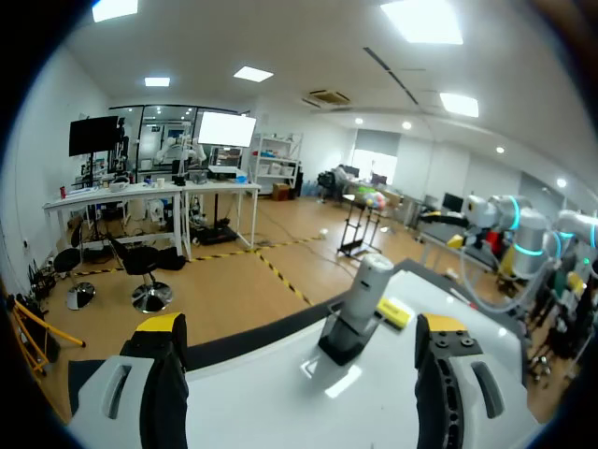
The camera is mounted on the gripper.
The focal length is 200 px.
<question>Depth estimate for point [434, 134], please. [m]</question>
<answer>about 3.48 m</answer>
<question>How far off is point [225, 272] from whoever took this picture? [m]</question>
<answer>about 1.72 m</answer>
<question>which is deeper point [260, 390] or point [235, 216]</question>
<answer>point [235, 216]</answer>
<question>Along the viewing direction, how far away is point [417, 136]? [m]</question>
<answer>about 4.09 m</answer>
